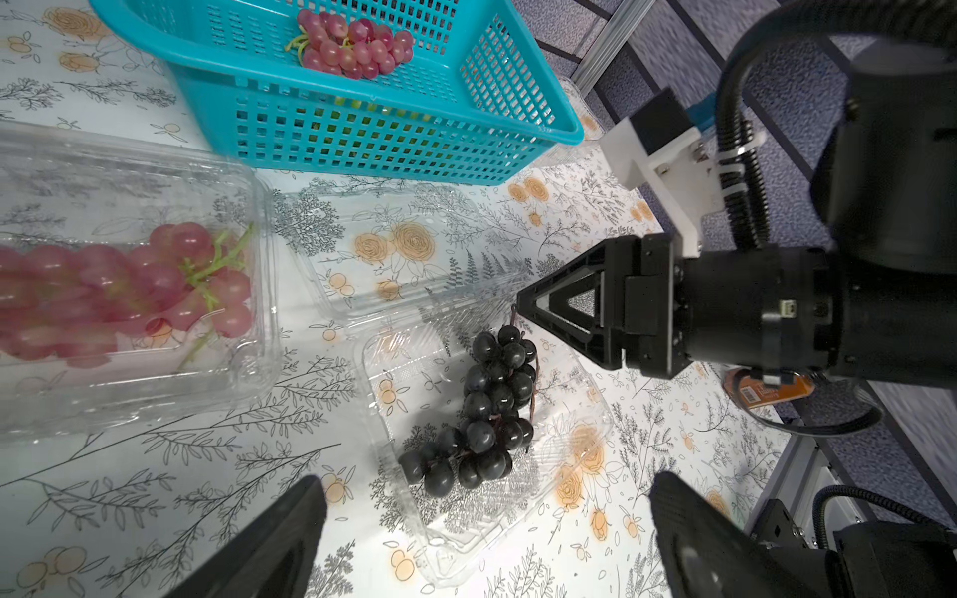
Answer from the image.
Prompt: How far to the side of the end effector does the lid located at x=404, y=259 lie?
Response: Estimate: 0.069 metres to the left.

Prompt: How far to the side of the end effector does the dark grapes located at x=487, y=409 lie?
Response: Estimate: 0.003 metres to the right.

Prompt: fingertips to the dark grapes located at x=487, y=409, forward component along the gripper's pointing direction only?
Response: The dark grapes located at x=487, y=409 are 0.114 metres ahead.

Prompt: How far does the arm still need to advance before the fingertips are even with the lid located at x=404, y=259?
Response: Approximately 0.218 metres.

